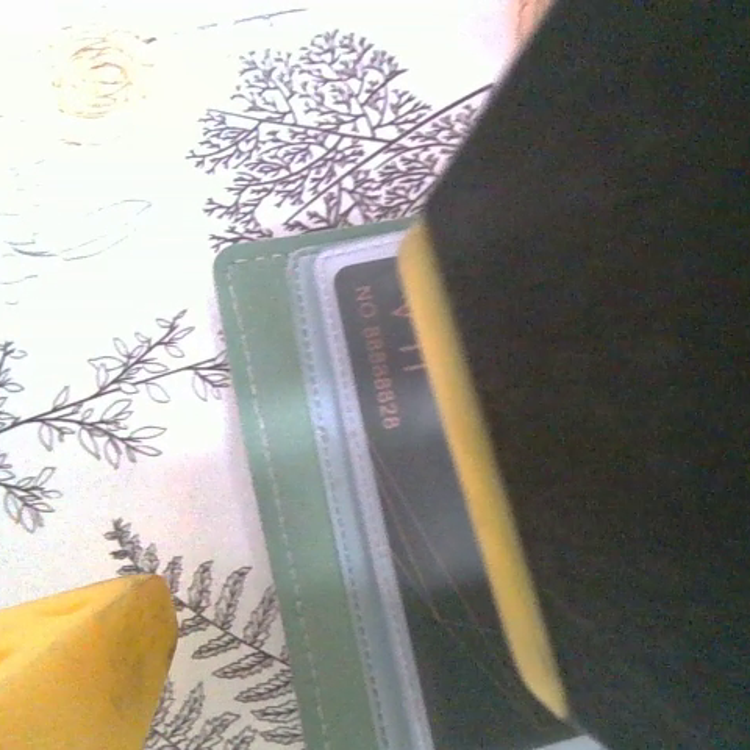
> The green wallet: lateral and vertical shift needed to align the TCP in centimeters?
left by 1.2 cm and down by 1.5 cm
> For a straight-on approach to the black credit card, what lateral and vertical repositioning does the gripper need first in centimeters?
right by 0.1 cm and down by 2.1 cm
